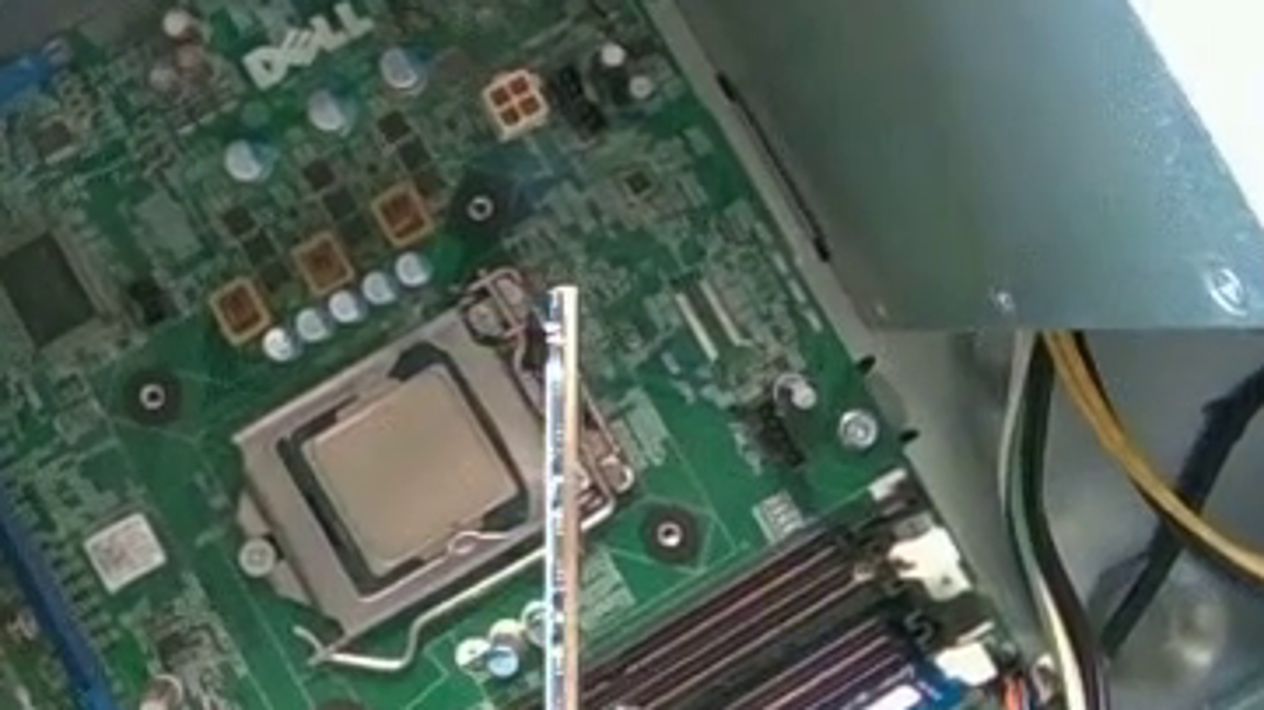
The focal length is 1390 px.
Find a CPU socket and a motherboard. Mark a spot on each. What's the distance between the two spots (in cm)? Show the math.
CPU socket: pixel (393, 480), depth: about 27.1 cm
Motherboard: pixel (12, 463), depth: about 27.5 cm
Difference in the image plane: about 7.6 cm
Depth difference = 27.5 - 27.1 = 0.4 cm
Total distance = sqrt(difference in the image plane^2 + depth difference^2) = sqrt(7.6^2 + 0.4^2) = 7.6 cm
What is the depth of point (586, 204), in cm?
28.2
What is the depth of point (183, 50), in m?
0.27
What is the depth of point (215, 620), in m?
0.27
